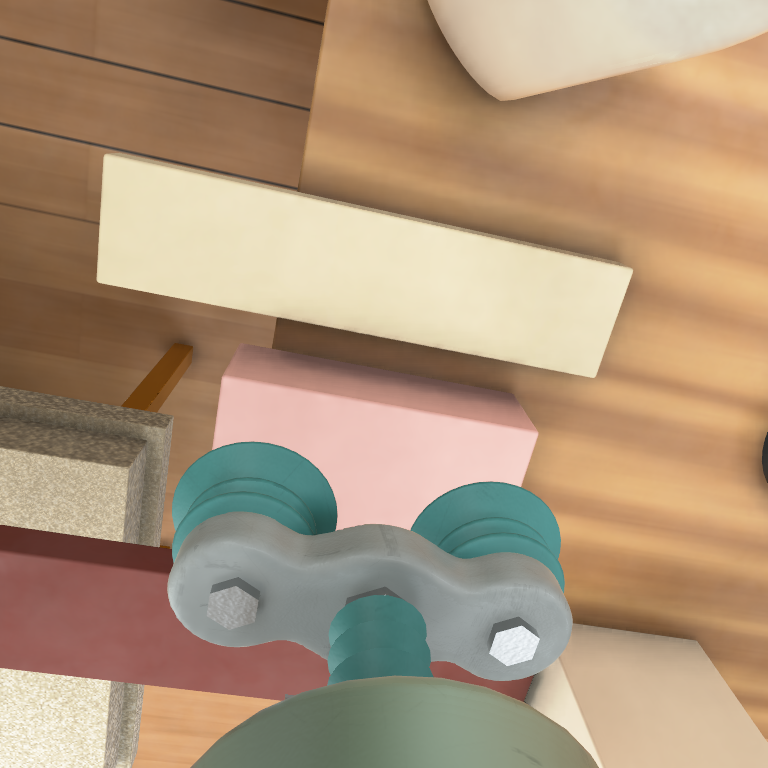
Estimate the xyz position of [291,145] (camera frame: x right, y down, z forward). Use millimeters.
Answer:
(-158, -408, 1078)

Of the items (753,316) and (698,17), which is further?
(753,316)

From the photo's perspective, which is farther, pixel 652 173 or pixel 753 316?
pixel 753 316

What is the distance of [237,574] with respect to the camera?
0.102m

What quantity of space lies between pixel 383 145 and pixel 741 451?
1.051 feet

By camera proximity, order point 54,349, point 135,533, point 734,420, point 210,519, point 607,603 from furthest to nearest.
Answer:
point 54,349, point 135,533, point 607,603, point 734,420, point 210,519

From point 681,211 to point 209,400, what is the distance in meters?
1.015

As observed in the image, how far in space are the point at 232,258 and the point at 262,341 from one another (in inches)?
33.93

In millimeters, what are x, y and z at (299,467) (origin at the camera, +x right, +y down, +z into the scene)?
(-16, 16, 122)

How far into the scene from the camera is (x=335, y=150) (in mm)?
355

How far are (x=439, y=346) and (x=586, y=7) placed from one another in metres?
0.223

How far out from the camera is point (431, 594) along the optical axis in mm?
106

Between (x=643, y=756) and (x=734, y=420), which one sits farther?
(x=734, y=420)

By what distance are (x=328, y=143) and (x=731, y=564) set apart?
1.370 ft

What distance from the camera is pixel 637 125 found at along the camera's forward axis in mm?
359

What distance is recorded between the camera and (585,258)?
0.363 m

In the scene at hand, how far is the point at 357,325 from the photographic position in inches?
14.55

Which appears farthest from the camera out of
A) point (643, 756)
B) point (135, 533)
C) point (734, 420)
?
point (135, 533)

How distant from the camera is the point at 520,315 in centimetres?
37.3

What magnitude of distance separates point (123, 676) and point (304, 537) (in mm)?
420

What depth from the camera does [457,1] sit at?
10.65 inches

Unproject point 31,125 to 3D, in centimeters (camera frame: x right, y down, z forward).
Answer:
(-58.5, -42.9, 104.5)

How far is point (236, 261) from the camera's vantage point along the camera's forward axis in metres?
0.352
